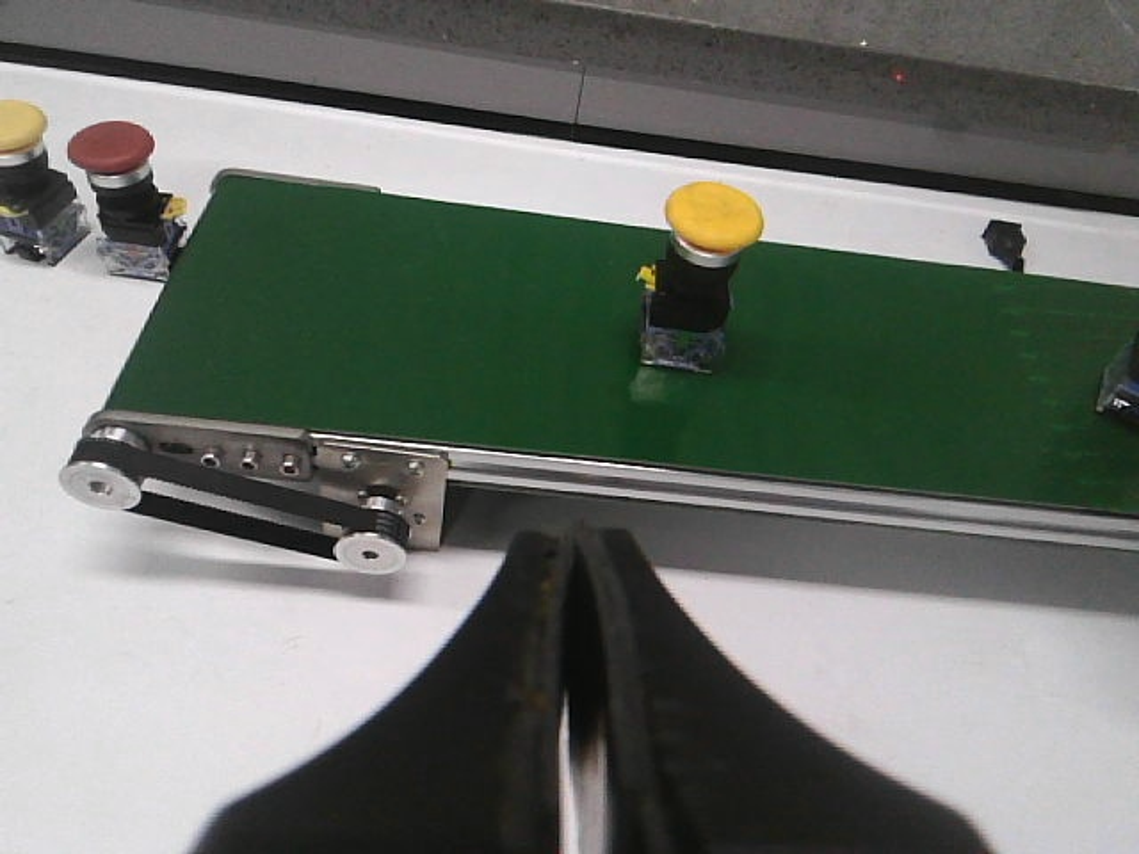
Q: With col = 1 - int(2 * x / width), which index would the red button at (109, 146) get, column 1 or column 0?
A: Column 1
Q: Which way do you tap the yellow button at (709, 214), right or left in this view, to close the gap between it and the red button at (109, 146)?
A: Left
